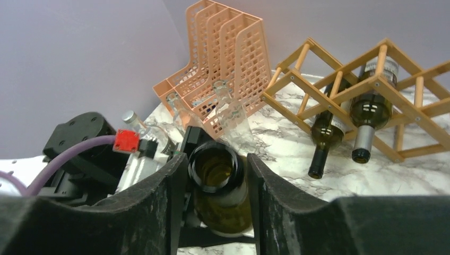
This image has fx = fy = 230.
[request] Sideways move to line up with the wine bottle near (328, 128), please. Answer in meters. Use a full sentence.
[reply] For the fingers to line up with the wine bottle near (328, 128), the hand should shift 0.236m right.
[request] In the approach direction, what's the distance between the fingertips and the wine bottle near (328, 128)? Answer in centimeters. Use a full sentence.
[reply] The fingertips would draw level with the wine bottle near (328, 128) after a forward move of 25.0cm.
